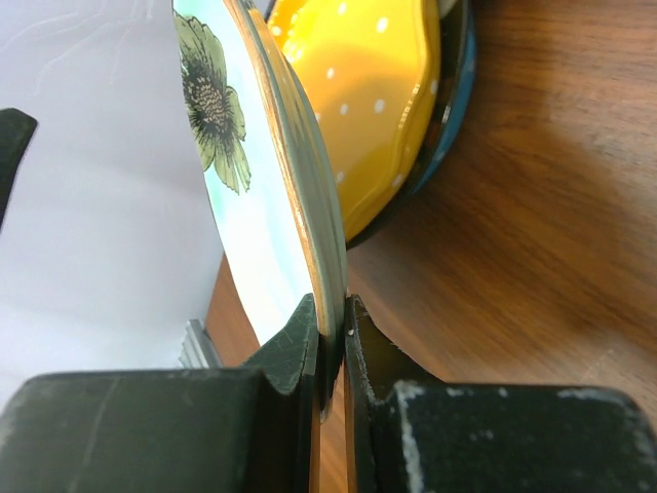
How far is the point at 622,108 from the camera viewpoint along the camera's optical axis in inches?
6.85

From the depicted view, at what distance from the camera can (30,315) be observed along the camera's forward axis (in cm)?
46.7

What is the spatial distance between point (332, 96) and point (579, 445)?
0.802ft

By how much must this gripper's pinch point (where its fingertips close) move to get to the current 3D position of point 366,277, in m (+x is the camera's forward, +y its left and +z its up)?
(0.151, -0.024, 0.000)

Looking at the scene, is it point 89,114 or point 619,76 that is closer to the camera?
point 619,76

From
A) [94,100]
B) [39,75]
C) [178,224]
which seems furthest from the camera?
[178,224]

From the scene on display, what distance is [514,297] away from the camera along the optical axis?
211mm

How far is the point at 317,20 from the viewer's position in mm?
266

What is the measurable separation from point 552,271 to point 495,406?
0.19 meters

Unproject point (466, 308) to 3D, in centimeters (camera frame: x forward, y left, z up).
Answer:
(23.3, -7.5, -3.2)

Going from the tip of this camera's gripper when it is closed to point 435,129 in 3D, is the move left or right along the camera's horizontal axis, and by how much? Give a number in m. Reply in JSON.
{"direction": "right", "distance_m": 0.049}

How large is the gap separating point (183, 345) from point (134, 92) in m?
0.36

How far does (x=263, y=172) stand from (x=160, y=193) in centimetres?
32.5

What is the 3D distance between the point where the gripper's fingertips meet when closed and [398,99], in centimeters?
11.0

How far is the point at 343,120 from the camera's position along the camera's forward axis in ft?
0.77

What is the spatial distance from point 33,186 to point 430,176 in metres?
0.39

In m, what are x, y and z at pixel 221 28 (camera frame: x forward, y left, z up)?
(0.164, 0.047, 0.092)

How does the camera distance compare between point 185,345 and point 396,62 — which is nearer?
point 396,62

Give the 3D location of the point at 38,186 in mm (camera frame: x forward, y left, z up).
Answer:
(400, 300, 67)

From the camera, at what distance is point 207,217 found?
509 mm

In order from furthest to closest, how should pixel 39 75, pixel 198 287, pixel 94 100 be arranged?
pixel 198 287 → pixel 94 100 → pixel 39 75

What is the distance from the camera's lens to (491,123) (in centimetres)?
22.4

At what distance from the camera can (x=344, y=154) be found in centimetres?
23.0

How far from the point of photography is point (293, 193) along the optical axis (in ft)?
0.34

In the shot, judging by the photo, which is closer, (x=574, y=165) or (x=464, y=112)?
(x=574, y=165)

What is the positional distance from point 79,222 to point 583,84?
47.4 cm

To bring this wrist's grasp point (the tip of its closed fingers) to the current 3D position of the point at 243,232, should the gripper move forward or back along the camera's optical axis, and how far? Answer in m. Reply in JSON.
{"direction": "forward", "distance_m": 0.080}
